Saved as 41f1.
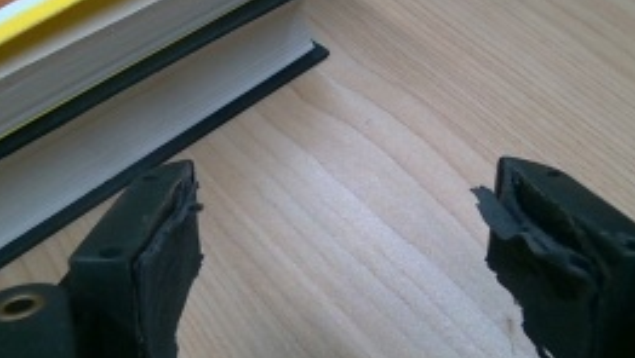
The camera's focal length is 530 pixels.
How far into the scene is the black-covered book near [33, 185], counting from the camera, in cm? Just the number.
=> 13.6
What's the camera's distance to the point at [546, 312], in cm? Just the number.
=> 8.2
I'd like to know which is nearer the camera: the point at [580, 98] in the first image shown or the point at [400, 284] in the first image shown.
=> point at [400, 284] in the first image shown
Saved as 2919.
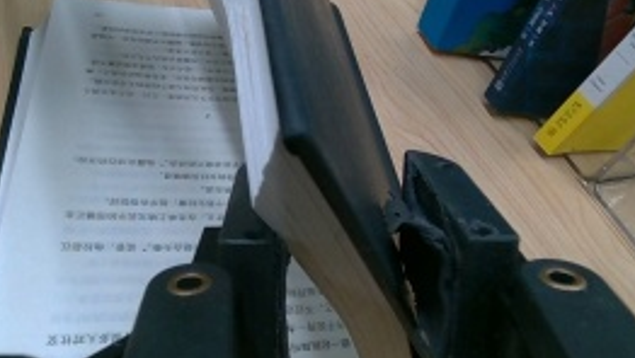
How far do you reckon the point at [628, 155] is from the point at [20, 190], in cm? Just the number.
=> 28.2
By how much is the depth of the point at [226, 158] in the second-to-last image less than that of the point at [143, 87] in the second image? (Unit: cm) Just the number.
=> 7.4
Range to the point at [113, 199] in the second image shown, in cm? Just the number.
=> 20.0
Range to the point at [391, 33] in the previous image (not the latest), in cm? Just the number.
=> 20.2
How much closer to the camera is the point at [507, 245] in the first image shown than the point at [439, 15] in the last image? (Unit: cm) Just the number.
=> 23.4
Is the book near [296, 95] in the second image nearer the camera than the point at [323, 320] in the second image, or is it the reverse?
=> book near [296, 95] in the second image
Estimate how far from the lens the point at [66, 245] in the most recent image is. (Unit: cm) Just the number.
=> 18.4
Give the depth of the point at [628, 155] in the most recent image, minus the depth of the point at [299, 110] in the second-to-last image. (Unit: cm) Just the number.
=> 9.4
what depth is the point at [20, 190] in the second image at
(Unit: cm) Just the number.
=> 19.3
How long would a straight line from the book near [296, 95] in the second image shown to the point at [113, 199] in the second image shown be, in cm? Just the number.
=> 14.7
